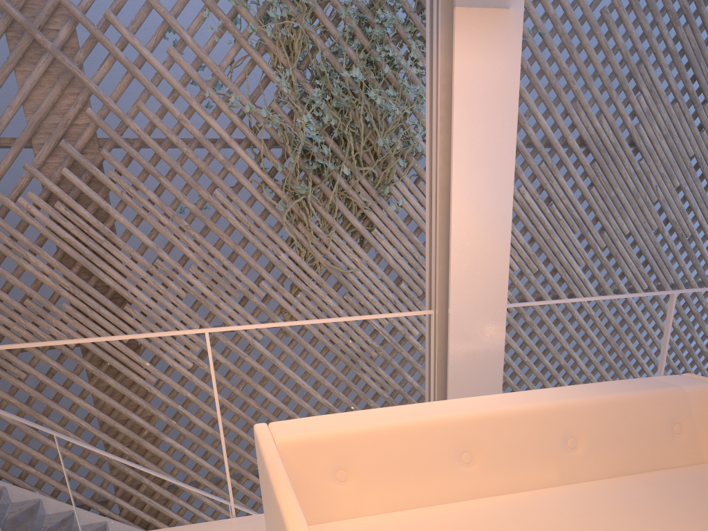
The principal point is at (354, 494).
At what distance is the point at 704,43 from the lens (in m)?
3.01

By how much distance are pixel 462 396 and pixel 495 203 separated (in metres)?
0.44

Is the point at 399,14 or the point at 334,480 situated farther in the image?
the point at 399,14

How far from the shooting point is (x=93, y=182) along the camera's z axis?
237 centimetres

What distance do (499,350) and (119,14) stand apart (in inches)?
138

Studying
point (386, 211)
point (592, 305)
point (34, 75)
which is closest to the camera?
point (34, 75)

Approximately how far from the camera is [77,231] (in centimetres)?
234

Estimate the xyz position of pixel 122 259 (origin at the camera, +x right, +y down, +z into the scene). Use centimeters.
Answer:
(-99, -100, 243)

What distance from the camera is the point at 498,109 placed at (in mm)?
1210

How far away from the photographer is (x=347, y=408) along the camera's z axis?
10.3ft

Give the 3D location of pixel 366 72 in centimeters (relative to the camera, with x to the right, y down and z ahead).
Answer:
(5, -185, 250)

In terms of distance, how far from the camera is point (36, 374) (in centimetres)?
247

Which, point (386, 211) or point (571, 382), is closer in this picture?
point (386, 211)

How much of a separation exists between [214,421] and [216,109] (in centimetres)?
135

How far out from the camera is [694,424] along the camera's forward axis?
1.17 m

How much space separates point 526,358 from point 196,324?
73.9 inches

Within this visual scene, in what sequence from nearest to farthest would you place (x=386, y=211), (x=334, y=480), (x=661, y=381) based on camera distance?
1. (x=334, y=480)
2. (x=661, y=381)
3. (x=386, y=211)

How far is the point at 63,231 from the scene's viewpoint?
2.33 metres

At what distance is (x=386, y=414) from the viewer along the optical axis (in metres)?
1.08

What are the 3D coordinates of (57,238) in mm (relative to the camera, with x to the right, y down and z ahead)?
(-1214, -1047, 2325)

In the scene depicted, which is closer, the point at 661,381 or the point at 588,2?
the point at 661,381

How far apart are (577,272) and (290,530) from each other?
3.19m

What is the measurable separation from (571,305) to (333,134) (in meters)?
1.63
